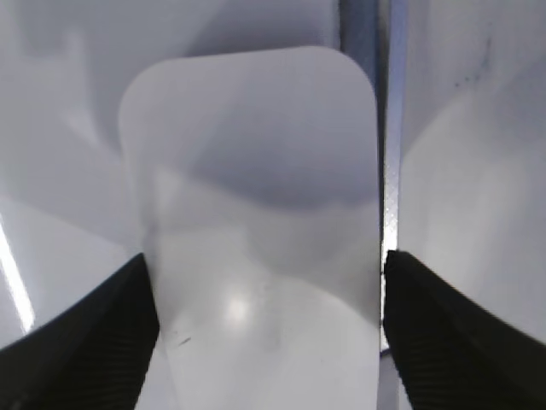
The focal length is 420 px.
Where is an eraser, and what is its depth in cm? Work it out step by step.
Location: (257, 163)
Edge pixels: (145, 234), (378, 226)
Size in the image = √((378 − 145)² + (234 − 226)²) = 233 px
Physical size ≈ 6.2 cm
Depth = focal length × physical size ÷ size in the image = 420 × 6.2 ÷ 233 = 11.2 cm
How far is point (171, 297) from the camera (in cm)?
11.6
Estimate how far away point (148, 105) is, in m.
0.104
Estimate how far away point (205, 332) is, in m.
0.120
